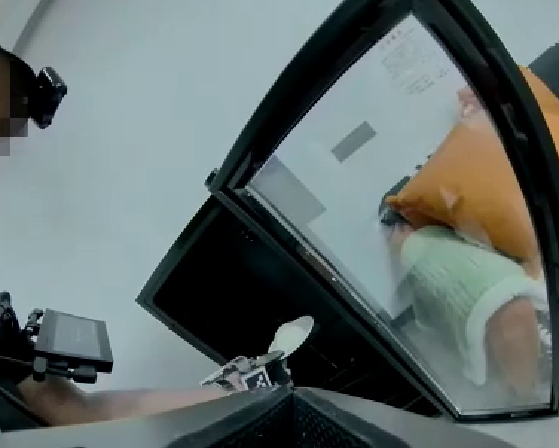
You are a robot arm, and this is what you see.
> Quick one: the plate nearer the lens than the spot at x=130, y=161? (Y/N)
Y.
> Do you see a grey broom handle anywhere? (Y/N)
N.
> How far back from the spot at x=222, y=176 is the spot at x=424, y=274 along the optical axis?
157 mm.
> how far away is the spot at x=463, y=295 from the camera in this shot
351 mm.
